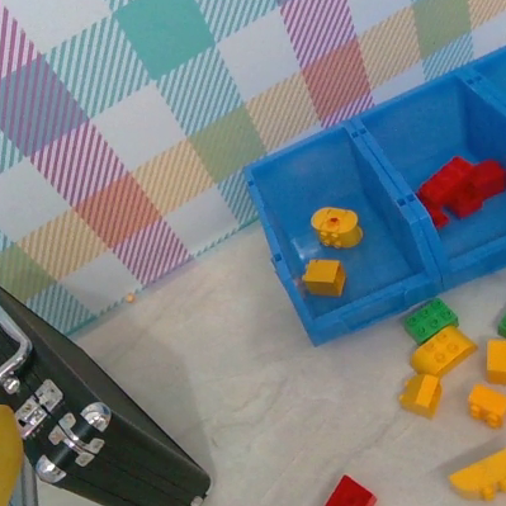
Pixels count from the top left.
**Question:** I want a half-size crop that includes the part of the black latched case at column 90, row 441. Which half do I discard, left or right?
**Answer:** Right.

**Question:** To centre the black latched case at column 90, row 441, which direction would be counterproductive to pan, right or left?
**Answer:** Right.

